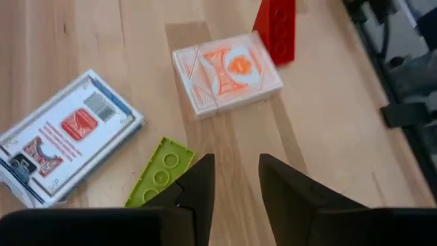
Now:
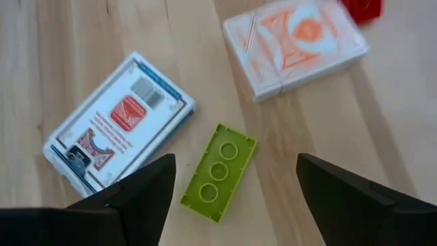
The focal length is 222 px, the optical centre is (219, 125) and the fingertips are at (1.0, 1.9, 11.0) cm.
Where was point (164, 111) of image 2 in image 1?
[114, 124]
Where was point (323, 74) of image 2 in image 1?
[250, 101]
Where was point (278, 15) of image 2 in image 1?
[217, 51]
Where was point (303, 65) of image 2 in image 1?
[235, 92]
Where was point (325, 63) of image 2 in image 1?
[251, 92]
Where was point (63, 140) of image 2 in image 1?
[7, 148]
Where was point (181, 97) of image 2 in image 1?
[132, 112]
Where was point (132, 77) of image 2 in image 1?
[86, 92]
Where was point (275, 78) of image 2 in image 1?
[212, 102]
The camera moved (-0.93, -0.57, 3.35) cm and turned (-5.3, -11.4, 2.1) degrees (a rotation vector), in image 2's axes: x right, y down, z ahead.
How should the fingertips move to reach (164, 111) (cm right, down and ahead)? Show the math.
Match in image 1: (114, 124)
Lens distortion: small
Corrected for the turn = (114, 124) rotated by (5.3, 11.4, -2.1) degrees = (163, 107)
Shift in y = 107 − 111 = -4 px, too small to triangulate
Depth by eye ≈ 16.1 cm
Right of the camera = (x − centre x) × depth / focal length = (164 − 219) × 16.1 / 222 = -4.0 cm
Down from the camera = (y − centre y) × depth / focal length = (111 − 125) × 16.1 / 222 = -1.0 cm
From the fingertips = (right, down, depth) − fingertips = (-4.0, -1.0, 16.1) − (1.0, 1.9, 11.0) = (-5.0, -2.9, 5.1) cm
Between the fingers? no
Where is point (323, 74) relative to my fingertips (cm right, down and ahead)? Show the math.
Match in image 1: (250, 101)
Lens distortion: small, but the shift is too small to rely on once the turn is undone
Depth by eye ≈ 17.0 cm
Right of the camera = (x − centre x) × depth / focal length = (323 − 219) × 17.0 / 222 = 8.0 cm
Down from the camera = (y − centre y) × depth / focal length = (74 − 125) × 17.0 / 222 = -3.9 cm
From the fingertips = (right, down, depth) − fingertips = (8.0, -3.9, 17.0) − (1.0, 1.9, 11.0) = (7.0, -5.8, 6.0) cm
Between the fingers? no
